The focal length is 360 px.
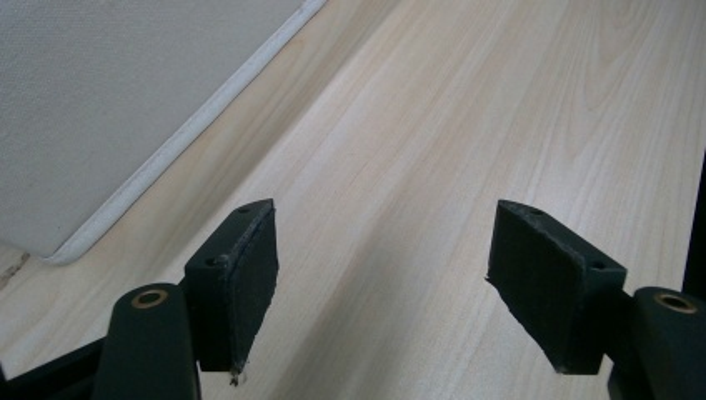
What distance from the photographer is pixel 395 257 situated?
0.169 meters

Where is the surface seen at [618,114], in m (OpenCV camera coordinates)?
(0.158, -0.051, 0.214)

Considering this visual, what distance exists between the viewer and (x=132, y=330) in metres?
0.058

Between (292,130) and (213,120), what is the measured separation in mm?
41

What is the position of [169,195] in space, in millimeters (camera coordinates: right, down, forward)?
(-87, -2, 171)

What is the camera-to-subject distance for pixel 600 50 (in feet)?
0.767

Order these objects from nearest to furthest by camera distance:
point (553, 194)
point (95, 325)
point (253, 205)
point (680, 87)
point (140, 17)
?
point (253, 205), point (140, 17), point (95, 325), point (553, 194), point (680, 87)

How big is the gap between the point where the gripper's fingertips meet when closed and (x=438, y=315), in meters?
0.070

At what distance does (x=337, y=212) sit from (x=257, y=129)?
6.2cm

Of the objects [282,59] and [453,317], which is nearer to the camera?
[453,317]

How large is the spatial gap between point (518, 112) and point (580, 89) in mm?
48

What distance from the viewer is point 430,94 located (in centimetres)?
20.8

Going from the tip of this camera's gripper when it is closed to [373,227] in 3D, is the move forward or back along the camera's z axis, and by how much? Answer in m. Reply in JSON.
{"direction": "forward", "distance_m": 0.060}

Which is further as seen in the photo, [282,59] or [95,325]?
[282,59]

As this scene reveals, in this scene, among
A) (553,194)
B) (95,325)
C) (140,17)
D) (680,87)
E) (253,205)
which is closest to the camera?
(253,205)

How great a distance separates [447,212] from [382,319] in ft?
0.201

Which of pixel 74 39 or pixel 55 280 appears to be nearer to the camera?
pixel 74 39

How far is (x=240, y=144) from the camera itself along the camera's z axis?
0.185 m

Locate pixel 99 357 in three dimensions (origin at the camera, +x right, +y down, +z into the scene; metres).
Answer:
(-0.043, 0.027, 0.061)

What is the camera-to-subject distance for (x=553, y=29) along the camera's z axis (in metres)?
0.238

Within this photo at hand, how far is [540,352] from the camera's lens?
0.518 ft

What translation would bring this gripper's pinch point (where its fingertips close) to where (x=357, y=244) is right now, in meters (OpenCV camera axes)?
(-0.008, 0.013, 0.057)

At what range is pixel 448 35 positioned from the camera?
0.227 m

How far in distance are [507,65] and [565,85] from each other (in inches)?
1.47

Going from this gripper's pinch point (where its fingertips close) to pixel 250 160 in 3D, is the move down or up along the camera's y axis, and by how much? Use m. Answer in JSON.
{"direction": "up", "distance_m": 0.027}

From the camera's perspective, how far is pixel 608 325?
6.9cm

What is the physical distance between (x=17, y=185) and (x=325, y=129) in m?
0.126
